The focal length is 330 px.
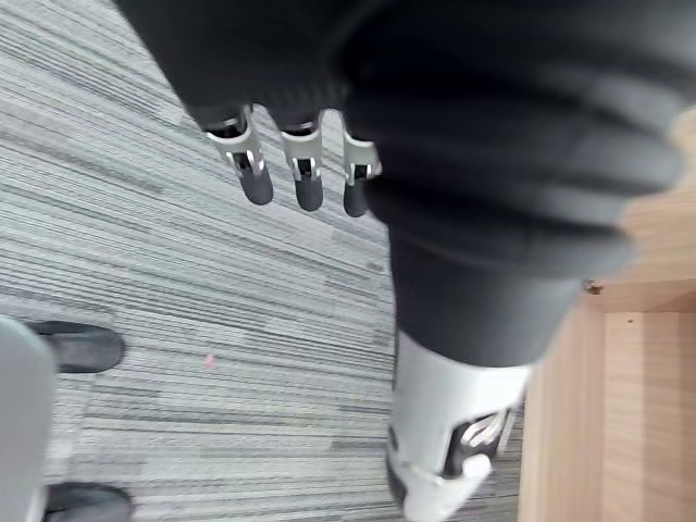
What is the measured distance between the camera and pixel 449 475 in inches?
3.11

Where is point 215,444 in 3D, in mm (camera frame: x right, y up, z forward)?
(-229, -284, 536)

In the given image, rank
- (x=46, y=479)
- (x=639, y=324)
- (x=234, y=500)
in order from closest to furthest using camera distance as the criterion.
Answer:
(x=46, y=479), (x=234, y=500), (x=639, y=324)

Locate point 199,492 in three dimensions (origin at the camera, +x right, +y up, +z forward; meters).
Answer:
(-0.246, -0.347, 0.514)

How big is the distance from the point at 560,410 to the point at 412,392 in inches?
41.89

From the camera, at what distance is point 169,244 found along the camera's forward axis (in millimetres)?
542

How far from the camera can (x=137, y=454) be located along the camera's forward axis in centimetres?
47.8

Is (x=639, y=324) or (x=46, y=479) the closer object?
(x=46, y=479)

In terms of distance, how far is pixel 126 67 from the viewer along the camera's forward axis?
538 millimetres

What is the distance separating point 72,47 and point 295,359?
2.028 ft

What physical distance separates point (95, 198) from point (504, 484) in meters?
1.10

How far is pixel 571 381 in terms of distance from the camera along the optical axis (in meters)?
0.94

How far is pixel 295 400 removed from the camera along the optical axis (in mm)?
614

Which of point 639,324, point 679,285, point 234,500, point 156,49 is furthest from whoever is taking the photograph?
point 639,324

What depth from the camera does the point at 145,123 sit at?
54.5 cm

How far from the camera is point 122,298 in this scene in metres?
0.50

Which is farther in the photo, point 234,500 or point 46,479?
point 234,500

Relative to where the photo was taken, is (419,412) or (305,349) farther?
(305,349)

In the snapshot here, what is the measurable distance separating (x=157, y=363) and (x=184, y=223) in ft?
0.75

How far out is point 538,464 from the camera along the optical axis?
84.8cm

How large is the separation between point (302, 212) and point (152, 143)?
0.27 m

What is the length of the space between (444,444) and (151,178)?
619 millimetres

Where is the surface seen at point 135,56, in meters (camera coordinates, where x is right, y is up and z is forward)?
(-0.367, 0.353, 0.545)
